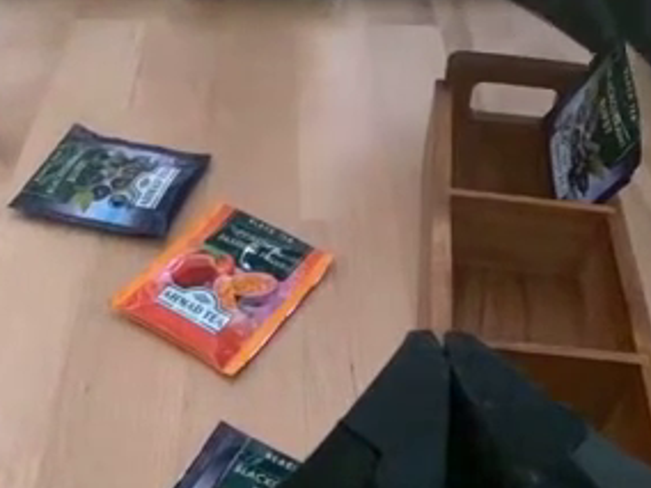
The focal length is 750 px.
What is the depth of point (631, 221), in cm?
37.5
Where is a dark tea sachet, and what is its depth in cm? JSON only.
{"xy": [111, 184], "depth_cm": 36.2}
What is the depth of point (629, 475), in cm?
6.9
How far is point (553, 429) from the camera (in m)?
0.08
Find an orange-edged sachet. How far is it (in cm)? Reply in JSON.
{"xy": [234, 276], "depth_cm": 32.6}
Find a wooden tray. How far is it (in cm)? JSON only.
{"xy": [530, 285], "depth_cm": 32.8}
